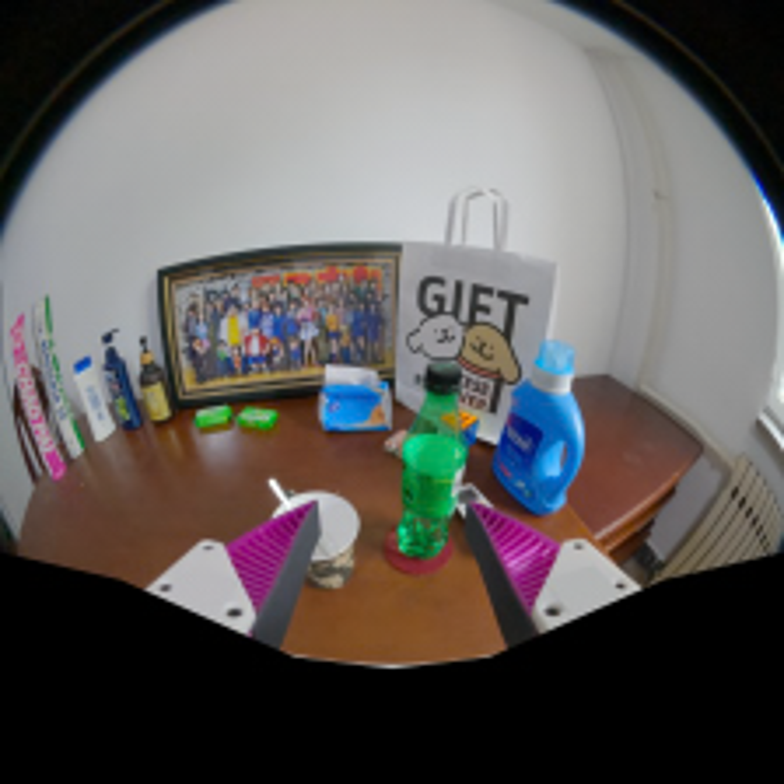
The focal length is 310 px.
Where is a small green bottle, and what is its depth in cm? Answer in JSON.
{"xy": [435, 446], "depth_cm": 26.0}
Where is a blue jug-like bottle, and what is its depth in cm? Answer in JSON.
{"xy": [540, 449], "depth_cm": 38.4}
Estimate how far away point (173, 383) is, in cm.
60.3
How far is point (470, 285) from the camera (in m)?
0.494
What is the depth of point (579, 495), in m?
0.507
